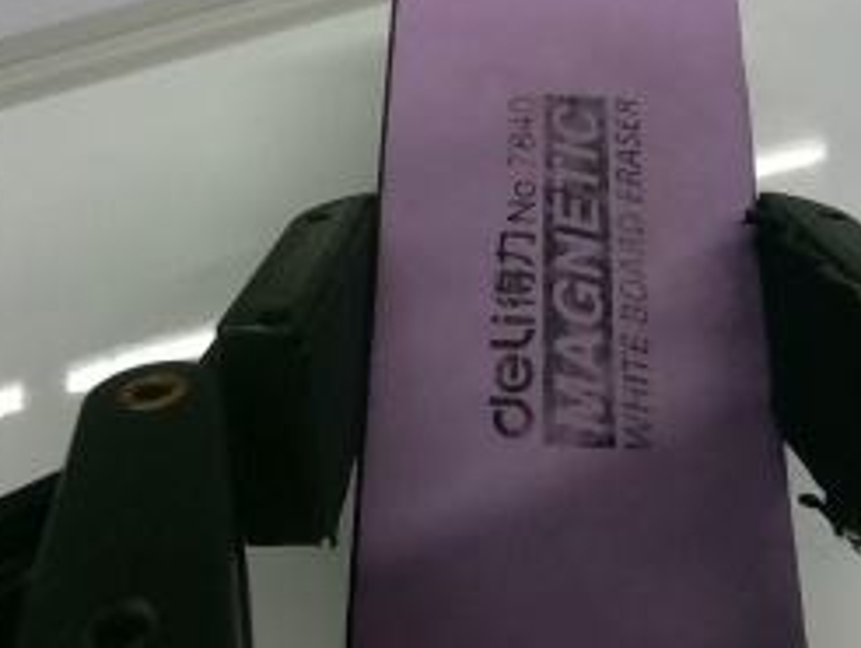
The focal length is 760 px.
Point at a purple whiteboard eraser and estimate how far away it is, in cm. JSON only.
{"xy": [572, 478], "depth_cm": 8.1}
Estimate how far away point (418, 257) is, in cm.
8.8
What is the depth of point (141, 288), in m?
0.148
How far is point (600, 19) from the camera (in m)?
0.101
